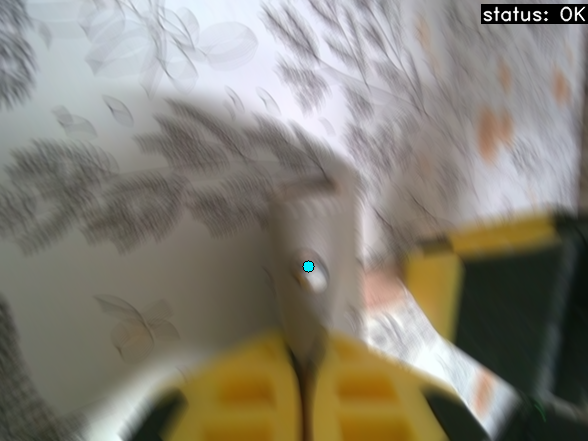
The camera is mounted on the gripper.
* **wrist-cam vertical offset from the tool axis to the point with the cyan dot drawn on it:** up by 0.032 m
